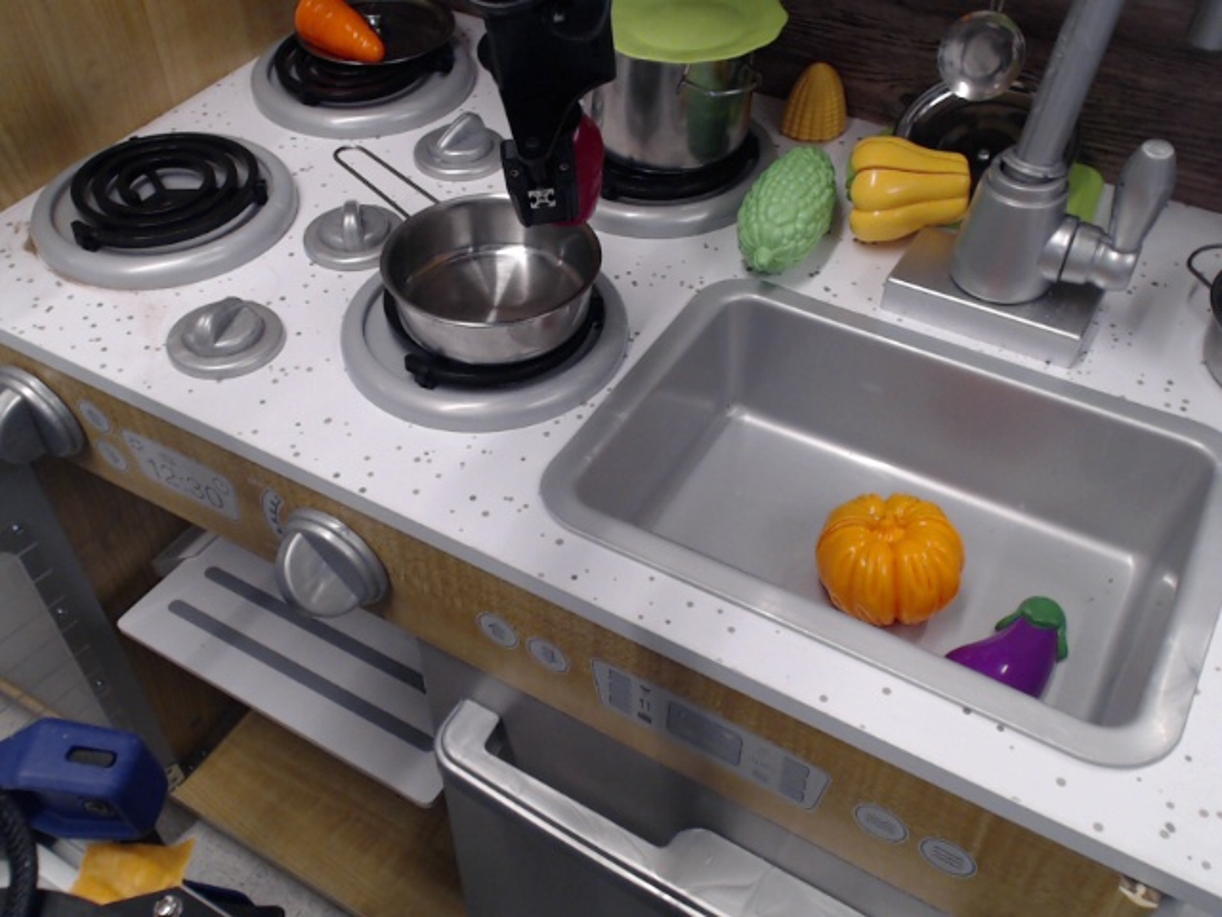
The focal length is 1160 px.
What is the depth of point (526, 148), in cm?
44.0
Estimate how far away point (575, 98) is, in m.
0.450
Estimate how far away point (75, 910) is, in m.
0.256
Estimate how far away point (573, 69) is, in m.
0.448
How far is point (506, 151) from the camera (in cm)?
46.0
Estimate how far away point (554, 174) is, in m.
0.463
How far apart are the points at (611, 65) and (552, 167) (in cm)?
4.5
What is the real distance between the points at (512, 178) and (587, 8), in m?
0.072
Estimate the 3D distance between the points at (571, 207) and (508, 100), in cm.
5.6
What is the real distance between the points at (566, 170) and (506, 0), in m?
0.071
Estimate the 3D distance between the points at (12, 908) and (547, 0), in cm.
32.9
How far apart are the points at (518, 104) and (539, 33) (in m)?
0.030
